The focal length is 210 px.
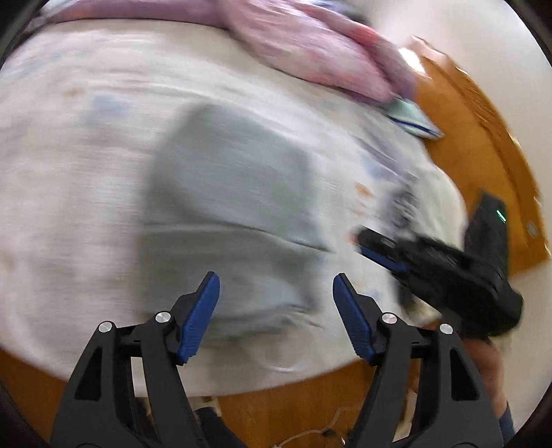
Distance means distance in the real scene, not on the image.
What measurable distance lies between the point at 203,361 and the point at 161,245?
0.156 m

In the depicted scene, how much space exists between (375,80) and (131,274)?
37.68 inches

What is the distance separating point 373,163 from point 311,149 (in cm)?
23.7

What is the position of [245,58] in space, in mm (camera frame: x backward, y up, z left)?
(-453, 457, 87)

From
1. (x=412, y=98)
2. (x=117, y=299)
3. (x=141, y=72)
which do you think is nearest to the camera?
(x=117, y=299)

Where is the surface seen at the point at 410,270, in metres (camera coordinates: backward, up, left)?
(-0.137, -0.037, -0.103)

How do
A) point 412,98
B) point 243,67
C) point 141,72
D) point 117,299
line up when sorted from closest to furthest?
point 117,299 → point 141,72 → point 243,67 → point 412,98

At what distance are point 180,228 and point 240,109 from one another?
0.854 feet

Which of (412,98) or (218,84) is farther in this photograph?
(412,98)

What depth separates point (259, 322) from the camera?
10.27 inches

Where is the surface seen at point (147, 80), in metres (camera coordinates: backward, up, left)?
(-0.285, 0.279, 0.253)

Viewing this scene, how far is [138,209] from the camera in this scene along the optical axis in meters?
0.226

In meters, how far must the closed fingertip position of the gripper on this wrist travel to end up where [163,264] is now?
0.166

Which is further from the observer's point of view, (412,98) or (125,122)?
(412,98)

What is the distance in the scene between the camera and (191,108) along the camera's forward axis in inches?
12.18

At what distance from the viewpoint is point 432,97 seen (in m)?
0.826

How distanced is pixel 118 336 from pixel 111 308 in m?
0.183

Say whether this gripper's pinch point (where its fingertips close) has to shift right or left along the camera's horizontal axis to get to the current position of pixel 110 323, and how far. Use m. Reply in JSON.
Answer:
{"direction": "left", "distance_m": 0.070}

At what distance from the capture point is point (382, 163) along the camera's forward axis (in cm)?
58.5

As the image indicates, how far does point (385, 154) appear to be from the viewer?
624 millimetres

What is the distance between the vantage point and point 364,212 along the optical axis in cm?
44.7

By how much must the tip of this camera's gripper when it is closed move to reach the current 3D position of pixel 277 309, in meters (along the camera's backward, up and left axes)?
(-0.148, -0.087, -0.001)

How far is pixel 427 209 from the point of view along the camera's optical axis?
41.1 centimetres

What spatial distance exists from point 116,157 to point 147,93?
15.1 cm

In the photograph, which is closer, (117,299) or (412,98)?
(117,299)

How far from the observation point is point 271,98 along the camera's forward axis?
0.433 m

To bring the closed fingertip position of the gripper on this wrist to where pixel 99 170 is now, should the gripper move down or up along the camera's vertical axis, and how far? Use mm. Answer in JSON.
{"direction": "up", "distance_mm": 106}
